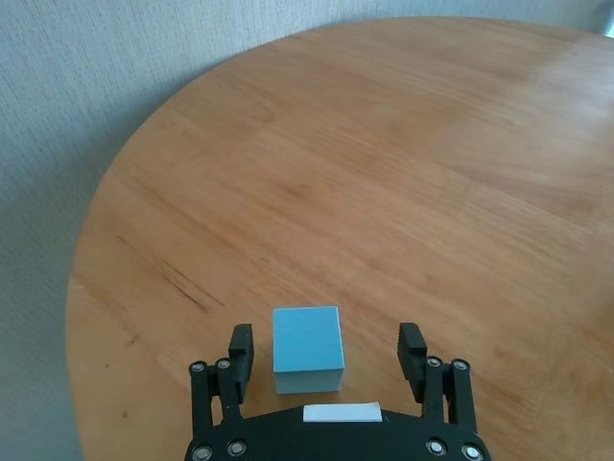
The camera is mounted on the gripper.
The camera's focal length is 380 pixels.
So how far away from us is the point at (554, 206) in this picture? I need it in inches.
10.0 in
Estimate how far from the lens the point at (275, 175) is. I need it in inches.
11.0 in
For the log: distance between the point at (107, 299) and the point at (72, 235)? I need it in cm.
25.5 cm
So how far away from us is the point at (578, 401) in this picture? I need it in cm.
17.4 cm
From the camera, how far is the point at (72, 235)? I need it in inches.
16.5 in
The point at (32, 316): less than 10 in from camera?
nope
